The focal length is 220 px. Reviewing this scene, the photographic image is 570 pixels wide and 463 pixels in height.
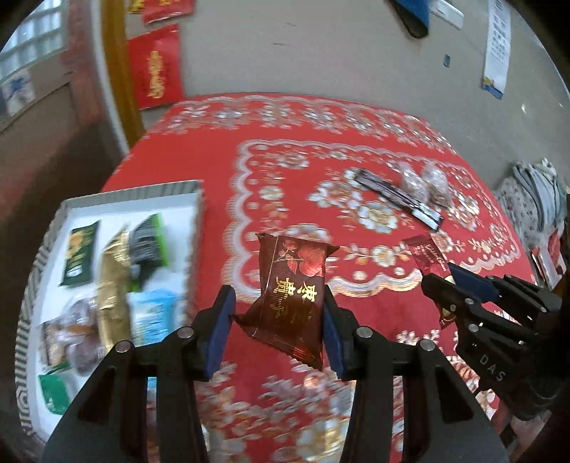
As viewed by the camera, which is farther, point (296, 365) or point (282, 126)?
point (282, 126)

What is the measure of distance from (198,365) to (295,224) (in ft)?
0.641

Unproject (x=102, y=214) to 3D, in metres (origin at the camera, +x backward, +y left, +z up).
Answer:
(-0.232, 0.234, 0.026)

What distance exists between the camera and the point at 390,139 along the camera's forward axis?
16.41 inches

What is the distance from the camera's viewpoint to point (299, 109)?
0.466 meters

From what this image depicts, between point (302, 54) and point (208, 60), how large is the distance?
10.51 inches

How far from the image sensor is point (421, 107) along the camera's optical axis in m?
0.551

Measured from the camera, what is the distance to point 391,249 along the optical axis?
0.230m

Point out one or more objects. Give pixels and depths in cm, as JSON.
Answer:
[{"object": "dark red snack pack", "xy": [290, 296], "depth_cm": 10.1}, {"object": "red tablecloth", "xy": [391, 150], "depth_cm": 38.2}]

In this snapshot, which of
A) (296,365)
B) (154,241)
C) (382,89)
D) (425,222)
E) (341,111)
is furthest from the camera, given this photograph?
(382,89)

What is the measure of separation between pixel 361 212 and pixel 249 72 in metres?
0.529

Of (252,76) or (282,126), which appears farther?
(252,76)

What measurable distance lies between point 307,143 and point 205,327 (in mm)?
350

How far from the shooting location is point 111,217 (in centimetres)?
23.3

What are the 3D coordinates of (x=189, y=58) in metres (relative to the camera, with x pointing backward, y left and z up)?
(-0.446, 0.243, 0.501)

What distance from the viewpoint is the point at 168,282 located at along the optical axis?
19.0 cm

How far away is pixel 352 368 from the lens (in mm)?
63

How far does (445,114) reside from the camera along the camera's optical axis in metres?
0.551
